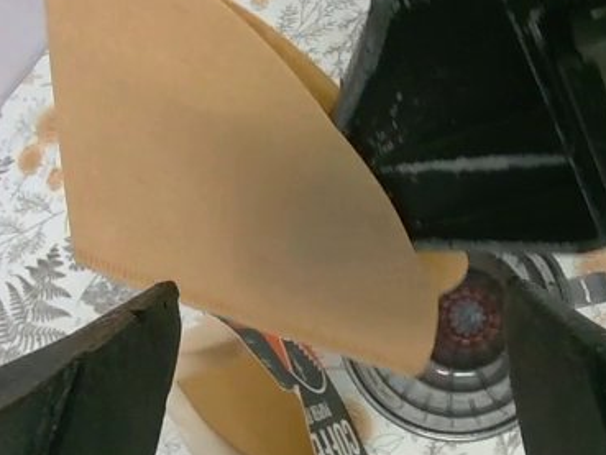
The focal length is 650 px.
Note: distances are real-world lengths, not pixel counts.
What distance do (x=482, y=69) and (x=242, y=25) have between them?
48mm

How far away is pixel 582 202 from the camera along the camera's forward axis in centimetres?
12.2

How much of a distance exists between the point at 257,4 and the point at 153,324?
508 millimetres

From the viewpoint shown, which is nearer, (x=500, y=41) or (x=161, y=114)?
(x=500, y=41)

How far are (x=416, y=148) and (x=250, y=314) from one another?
0.076 meters

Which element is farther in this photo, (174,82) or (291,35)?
(291,35)

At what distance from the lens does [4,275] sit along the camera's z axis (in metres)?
0.637

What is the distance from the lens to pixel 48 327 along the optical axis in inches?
24.00

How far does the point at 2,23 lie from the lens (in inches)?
24.30

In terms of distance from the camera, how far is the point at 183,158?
154 millimetres

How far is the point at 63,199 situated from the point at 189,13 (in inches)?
21.19

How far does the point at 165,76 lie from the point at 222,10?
0.021 meters

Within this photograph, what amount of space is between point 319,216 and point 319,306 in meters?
0.034

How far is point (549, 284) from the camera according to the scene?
10.99 inches

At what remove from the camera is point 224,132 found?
0.474 ft

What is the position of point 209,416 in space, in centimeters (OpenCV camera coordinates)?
(-6.1, 12.4, 42.9)

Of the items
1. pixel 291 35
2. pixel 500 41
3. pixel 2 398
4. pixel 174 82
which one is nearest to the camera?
pixel 2 398

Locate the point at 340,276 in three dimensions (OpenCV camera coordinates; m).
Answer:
(0.010, 0.013, 0.165)

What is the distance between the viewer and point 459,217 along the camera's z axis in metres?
0.141

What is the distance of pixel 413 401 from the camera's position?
294mm

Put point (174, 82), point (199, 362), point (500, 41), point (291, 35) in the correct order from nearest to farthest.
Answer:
point (500, 41)
point (174, 82)
point (199, 362)
point (291, 35)

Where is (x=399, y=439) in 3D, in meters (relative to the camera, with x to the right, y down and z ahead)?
(0.074, 0.160, 0.485)

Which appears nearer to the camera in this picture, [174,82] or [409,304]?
[174,82]
